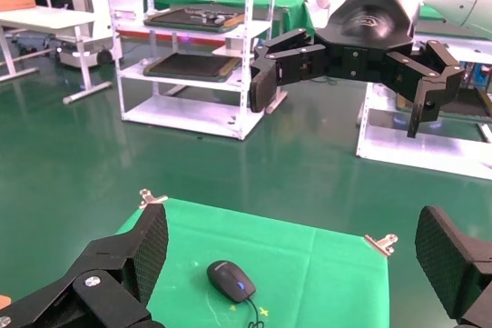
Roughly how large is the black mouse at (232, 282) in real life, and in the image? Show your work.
Real size ≈ 8.7 cm
Edges: (213, 263), (247, 297)
Size in pixels = √((247 − 213)² + (297 − 263)²) = 48 px
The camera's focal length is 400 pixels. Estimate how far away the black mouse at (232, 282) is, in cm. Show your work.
Distance = focal length × real size ÷ size in pixels = 400 × 8.7 ÷ 48 = 72.5 cm
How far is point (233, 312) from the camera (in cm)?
67.4
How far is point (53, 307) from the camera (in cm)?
9.8
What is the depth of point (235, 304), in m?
0.686
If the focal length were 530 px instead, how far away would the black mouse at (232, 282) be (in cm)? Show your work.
Distance = focal length × real size ÷ size in pixels = 530 × 8.7 ÷ 48 = 96.1 cm
